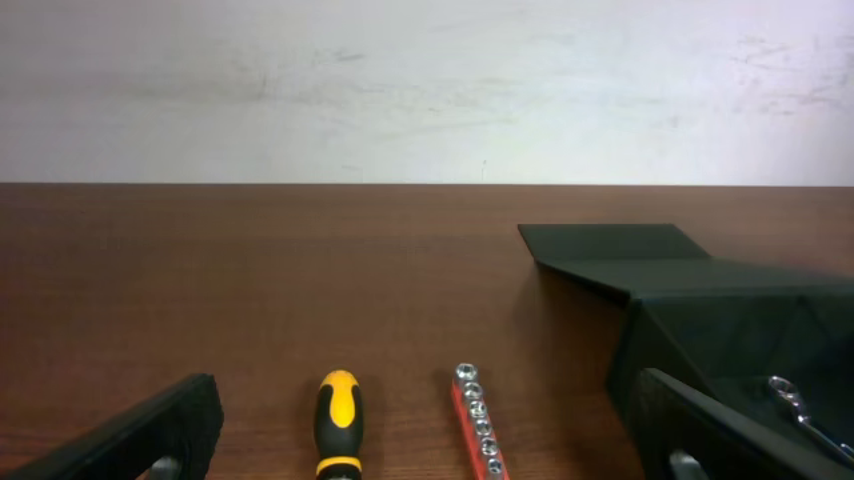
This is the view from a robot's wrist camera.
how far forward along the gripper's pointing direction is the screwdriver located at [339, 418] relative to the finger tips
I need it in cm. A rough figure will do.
Along where the gripper points, the separation between its tips and the screwdriver located at [339, 418] is 11 cm.
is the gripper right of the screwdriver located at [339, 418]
Yes.
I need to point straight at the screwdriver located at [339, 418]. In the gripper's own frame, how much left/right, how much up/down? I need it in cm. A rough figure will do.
Aligning the claw with the screwdriver located at [339, 418] in gripper coordinates takes 5 cm to the left and 13 cm down.
